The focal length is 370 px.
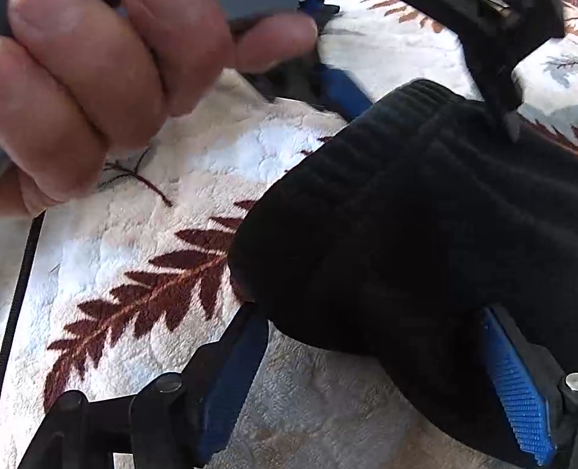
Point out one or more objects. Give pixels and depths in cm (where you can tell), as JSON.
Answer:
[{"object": "leaf-print blanket", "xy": [325, 406], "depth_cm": 12.4}, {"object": "black cable", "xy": [11, 327]}, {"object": "folded black pants", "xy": [512, 255], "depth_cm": 12.4}]

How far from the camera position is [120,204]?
179 millimetres

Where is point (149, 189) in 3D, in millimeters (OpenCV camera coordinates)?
(-73, -22, 183)

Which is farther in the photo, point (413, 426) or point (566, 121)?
point (566, 121)

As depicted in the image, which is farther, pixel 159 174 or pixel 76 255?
pixel 159 174

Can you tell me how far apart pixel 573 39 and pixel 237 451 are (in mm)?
452

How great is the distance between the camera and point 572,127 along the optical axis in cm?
18.7

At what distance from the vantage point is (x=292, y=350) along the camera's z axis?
0.137 meters

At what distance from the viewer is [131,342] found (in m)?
0.138

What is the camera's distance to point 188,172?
185 millimetres

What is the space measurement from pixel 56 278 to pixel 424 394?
17.2cm

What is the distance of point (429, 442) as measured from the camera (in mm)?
109

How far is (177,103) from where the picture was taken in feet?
0.310

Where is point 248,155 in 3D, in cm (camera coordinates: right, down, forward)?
(-2.2, -4.0, 18.7)

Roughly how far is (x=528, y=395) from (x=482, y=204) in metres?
0.086

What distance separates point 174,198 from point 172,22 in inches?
4.48

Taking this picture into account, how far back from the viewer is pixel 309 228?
0.409 ft
